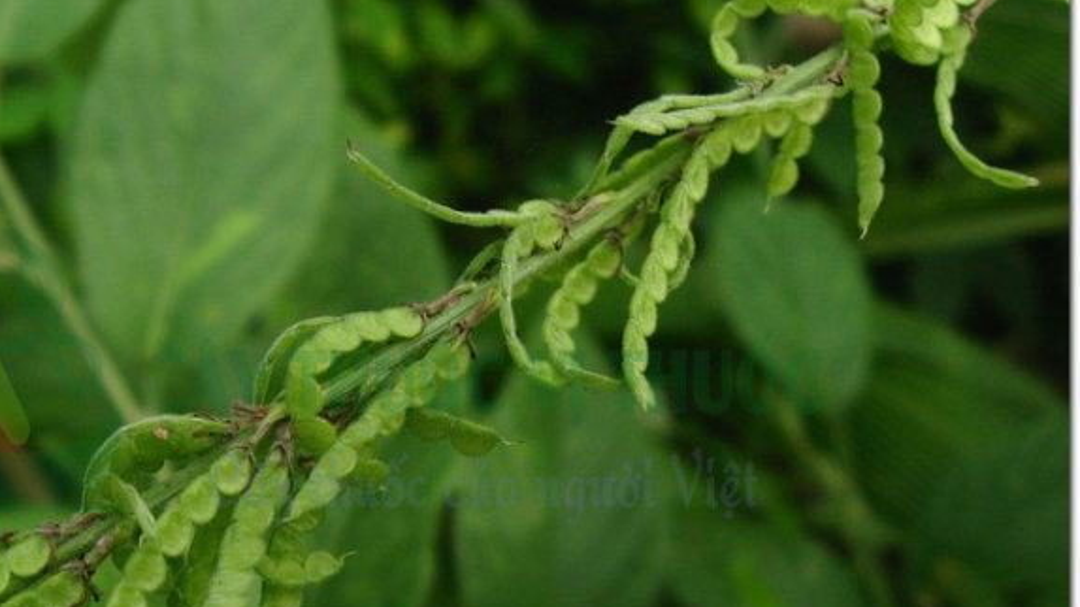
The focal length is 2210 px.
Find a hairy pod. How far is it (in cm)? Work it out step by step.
Location: (336, 347)
Edge pixels: (285, 393), (409, 308)
Apparent size = sqrt((409 - 285)^2 + (393 - 308)^2) = 150 px
Physical size ≈ 1.2 cm
Depth = focal length * physical size / apparent size = 2210 * 1.2 / 150 = 17.7 cm
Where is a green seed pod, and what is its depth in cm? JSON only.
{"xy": [245, 540], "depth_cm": 17.2}
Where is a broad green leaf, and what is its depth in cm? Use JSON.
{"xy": [206, 131], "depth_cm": 31.4}
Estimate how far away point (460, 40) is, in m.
0.433
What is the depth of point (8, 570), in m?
0.172
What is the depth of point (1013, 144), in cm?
41.5
